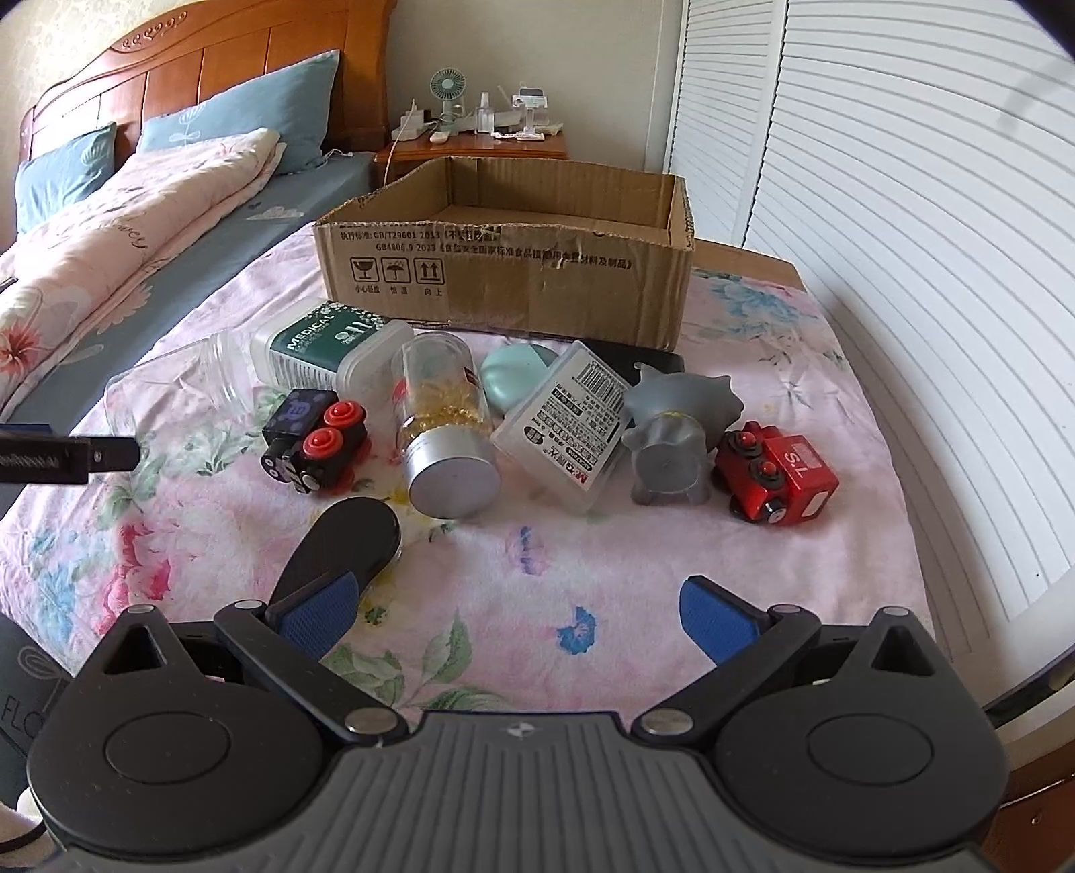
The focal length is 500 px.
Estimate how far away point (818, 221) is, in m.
0.518
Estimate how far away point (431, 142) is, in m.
1.086
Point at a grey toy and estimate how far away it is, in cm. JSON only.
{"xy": [680, 414], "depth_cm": 21.9}
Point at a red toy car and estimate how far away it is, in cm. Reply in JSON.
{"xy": [774, 474], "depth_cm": 20.9}
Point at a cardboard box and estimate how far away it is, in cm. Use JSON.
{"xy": [539, 246], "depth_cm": 27.8}
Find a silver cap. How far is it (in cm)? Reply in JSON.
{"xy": [449, 468], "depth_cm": 20.0}
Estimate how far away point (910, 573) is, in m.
0.198
